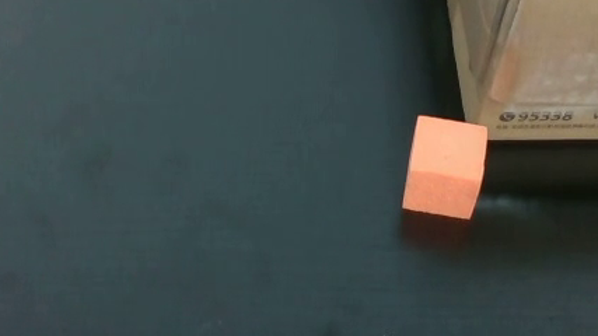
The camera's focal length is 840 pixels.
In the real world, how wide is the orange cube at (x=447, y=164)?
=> 3.7 cm
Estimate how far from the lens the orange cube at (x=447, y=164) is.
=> 42.3 cm
